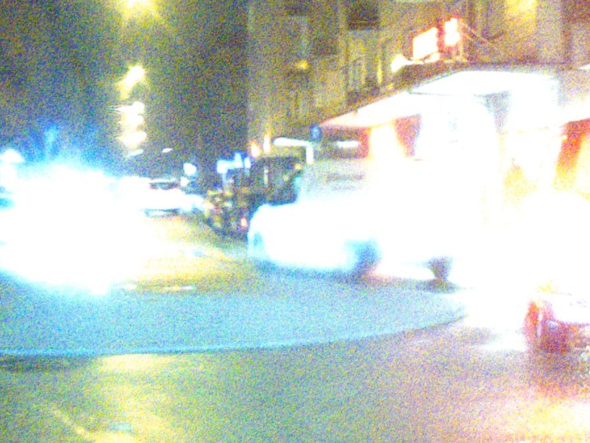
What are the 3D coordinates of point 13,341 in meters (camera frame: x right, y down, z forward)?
(-2.57, 1.05, 10.46)

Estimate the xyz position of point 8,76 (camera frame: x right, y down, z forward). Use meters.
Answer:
(-16.34, -7.86, 64.61)

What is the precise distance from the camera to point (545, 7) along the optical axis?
2287 centimetres

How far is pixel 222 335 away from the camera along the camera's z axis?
34.9ft

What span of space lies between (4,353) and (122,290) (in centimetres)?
441

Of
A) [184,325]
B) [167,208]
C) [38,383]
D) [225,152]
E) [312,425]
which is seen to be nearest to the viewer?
[312,425]

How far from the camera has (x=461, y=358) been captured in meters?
9.63

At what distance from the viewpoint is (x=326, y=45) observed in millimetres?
45312

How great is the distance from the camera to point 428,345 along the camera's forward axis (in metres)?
10.4

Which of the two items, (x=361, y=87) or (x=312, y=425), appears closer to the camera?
(x=312, y=425)

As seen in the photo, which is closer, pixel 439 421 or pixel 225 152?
pixel 439 421

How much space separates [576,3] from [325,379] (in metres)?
16.1

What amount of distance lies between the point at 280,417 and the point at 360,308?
5343 millimetres

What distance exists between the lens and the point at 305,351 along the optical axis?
1000cm

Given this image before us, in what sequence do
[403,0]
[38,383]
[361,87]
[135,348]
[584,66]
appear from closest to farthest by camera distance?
1. [38,383]
2. [135,348]
3. [584,66]
4. [403,0]
5. [361,87]

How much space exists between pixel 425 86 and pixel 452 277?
967 cm

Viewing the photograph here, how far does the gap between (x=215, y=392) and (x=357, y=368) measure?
4.75ft

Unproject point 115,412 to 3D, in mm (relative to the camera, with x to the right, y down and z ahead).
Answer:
(-1192, 1202, 7627)

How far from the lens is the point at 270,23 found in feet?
235

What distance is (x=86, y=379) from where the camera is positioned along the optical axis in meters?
8.79

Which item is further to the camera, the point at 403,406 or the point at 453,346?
the point at 453,346

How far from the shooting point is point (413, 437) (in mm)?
6889

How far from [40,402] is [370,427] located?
7.58 feet
